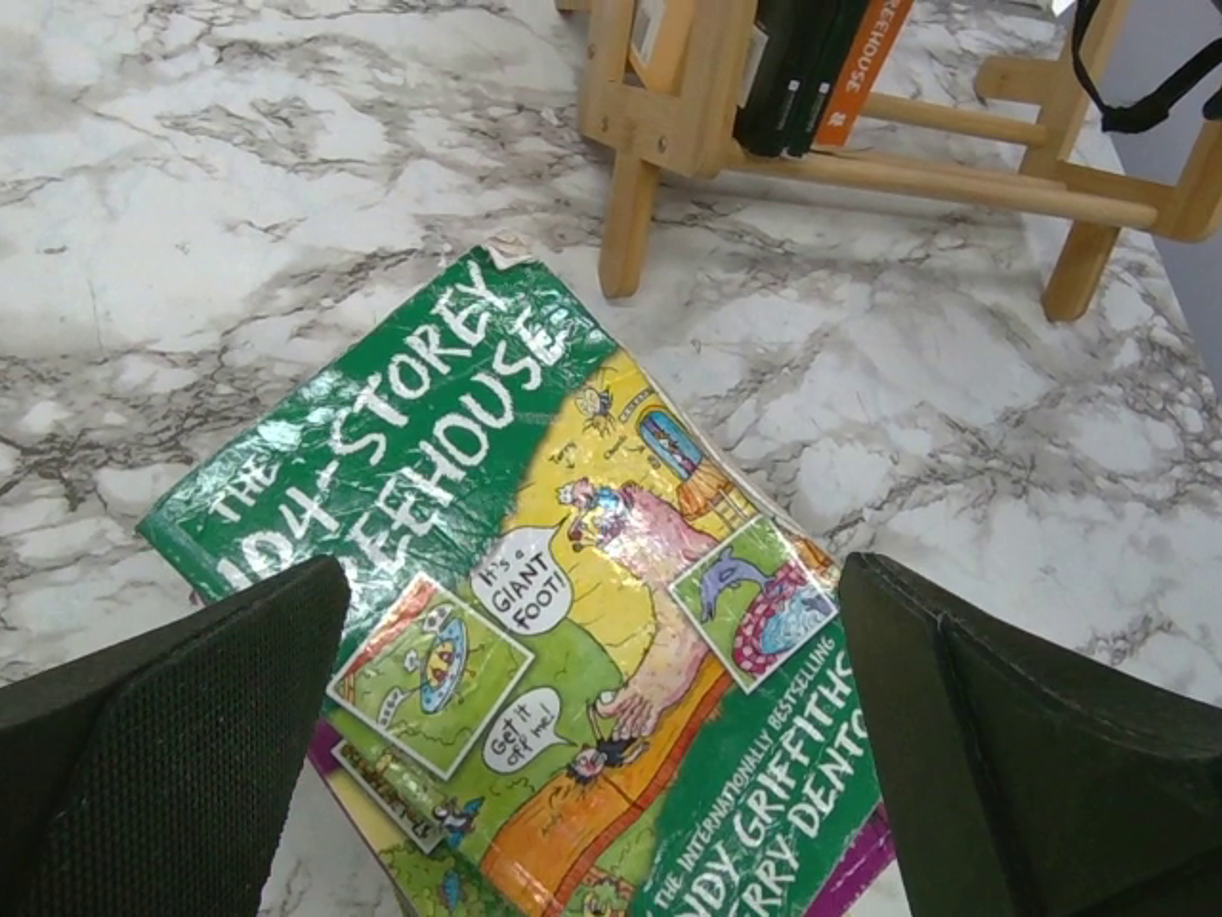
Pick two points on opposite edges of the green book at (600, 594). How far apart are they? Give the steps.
True size ~ 12.9 cm
Edges: (384, 794), (732, 473)
Size in the image = sqrt((732 - 384)**2 + (794 - 473)**2) = 473 px
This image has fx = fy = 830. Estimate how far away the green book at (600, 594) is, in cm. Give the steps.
Distance from the camera = focal length * true size / size in the image = 830 * 12.9 / 473 = 22.6 cm
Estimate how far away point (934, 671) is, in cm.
10.5
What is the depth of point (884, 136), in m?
0.571
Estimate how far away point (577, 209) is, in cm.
44.6
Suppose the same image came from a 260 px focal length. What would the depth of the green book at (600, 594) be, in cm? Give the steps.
Distance from the camera = focal length * true size / size in the image = 260 * 12.9 / 473 = 7.1 cm
